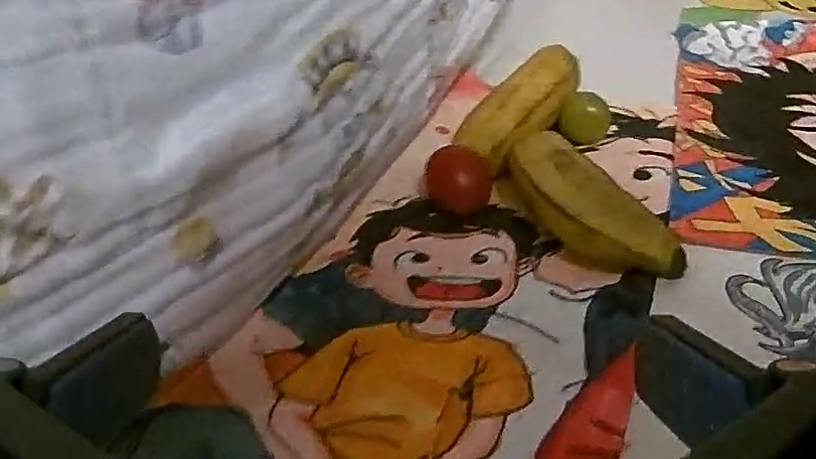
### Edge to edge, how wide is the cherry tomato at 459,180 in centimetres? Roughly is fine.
3

